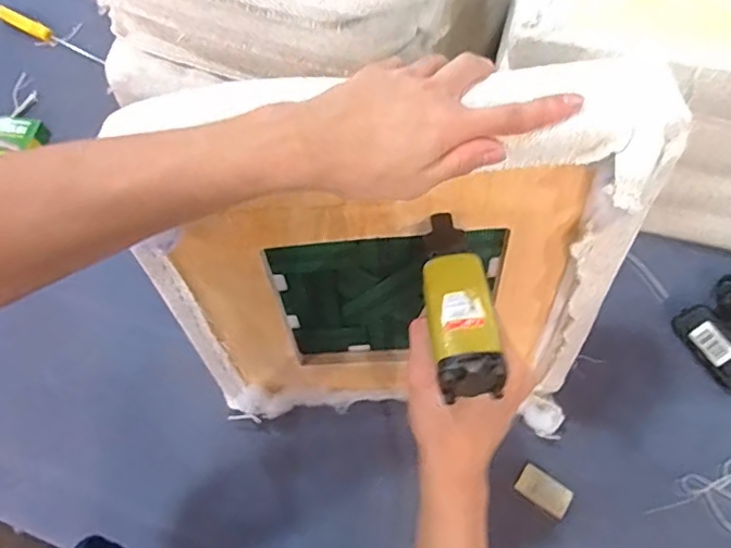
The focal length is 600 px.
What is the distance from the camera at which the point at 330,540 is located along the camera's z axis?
0.694 meters

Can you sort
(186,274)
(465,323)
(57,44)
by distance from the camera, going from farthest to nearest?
(57,44) > (186,274) > (465,323)

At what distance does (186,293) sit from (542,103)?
1.119ft

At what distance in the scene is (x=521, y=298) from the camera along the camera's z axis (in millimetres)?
574

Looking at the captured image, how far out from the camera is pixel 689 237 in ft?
2.706

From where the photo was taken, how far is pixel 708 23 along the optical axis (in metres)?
0.608

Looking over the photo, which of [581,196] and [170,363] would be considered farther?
[170,363]

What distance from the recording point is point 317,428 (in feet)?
2.418

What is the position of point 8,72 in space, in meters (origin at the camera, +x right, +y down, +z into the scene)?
(-0.638, -0.361, 1.080)

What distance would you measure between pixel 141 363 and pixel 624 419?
64.3 centimetres

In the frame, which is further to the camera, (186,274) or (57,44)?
(57,44)

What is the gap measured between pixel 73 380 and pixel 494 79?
0.677 metres

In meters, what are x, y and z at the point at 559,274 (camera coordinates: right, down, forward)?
(0.175, 0.000, 0.545)

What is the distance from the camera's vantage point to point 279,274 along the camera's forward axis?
55.9 cm

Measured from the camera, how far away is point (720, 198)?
74.9cm

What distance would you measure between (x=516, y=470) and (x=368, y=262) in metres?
0.370

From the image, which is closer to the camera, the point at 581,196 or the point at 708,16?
the point at 581,196

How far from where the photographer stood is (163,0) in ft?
2.496

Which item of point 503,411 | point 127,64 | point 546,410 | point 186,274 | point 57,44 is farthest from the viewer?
point 57,44

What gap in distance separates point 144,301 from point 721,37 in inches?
29.77

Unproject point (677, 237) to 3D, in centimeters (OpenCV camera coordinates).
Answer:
(42.8, -5.0, 82.8)

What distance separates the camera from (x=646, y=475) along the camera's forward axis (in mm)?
730

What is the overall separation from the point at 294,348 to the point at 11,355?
1.287ft
